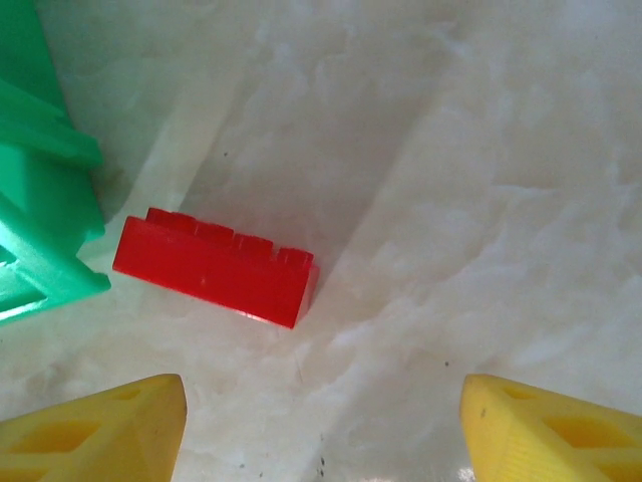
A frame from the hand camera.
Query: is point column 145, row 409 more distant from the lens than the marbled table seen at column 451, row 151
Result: no
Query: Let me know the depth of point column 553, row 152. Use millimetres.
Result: 146 millimetres
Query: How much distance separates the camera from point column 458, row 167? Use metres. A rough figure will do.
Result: 0.15 metres
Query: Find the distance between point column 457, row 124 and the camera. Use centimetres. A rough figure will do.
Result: 15 centimetres
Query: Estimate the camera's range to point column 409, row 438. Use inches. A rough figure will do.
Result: 6 inches
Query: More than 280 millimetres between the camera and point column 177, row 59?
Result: no
